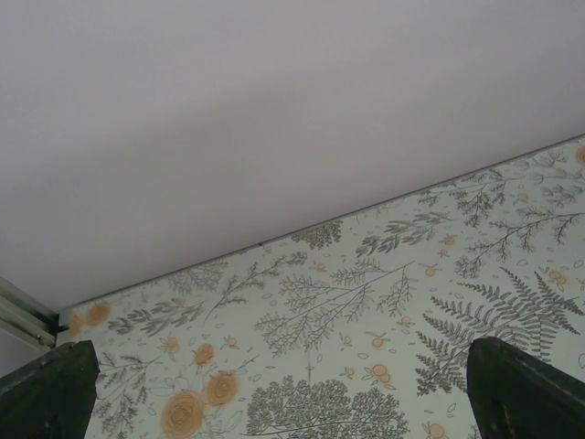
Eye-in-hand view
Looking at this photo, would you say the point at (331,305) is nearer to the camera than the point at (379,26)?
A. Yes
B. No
B
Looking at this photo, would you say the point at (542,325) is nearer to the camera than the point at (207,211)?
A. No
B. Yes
B
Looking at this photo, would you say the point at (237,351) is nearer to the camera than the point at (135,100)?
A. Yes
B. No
B
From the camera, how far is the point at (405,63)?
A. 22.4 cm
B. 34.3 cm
B
